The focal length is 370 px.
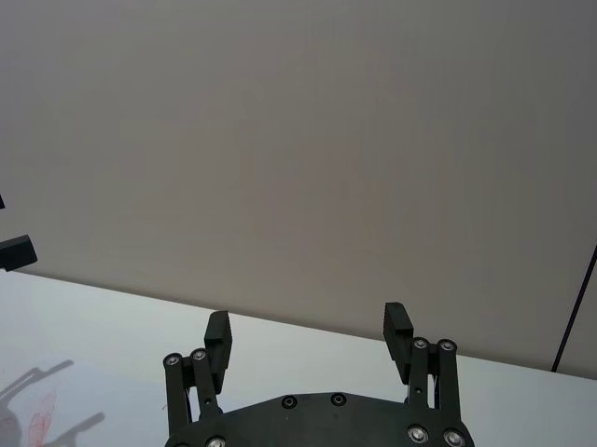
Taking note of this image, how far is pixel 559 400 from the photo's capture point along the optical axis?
345 mm

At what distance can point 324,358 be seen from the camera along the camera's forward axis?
0.382 m

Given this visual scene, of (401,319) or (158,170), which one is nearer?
(401,319)

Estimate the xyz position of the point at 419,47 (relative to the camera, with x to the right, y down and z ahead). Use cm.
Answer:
(9.6, -14.4, 29.5)

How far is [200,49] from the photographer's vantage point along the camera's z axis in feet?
1.118

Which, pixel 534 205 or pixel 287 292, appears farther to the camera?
pixel 287 292

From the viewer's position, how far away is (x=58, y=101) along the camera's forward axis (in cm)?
40.1

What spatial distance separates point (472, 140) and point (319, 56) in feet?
0.496

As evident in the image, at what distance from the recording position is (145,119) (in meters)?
0.384

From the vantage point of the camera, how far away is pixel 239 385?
35.0cm

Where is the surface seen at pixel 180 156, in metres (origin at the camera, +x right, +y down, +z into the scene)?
(-0.128, -0.071, 0.391)

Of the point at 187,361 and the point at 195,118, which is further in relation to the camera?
the point at 195,118

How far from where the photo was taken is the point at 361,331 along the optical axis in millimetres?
424

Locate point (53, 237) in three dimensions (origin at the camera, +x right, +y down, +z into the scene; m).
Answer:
(-0.327, 0.018, 0.481)

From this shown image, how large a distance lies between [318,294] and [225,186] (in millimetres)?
159

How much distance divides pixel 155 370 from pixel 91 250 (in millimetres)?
203

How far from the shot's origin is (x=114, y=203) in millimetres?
436

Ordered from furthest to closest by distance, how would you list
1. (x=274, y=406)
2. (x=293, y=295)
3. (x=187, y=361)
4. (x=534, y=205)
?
(x=293, y=295), (x=534, y=205), (x=187, y=361), (x=274, y=406)

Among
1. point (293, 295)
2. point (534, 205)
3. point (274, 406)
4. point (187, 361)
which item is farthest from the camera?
point (293, 295)

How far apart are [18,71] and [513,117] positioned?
0.500 metres

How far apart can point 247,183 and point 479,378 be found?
0.307 meters

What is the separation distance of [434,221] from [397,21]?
178mm

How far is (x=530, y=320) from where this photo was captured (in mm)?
370
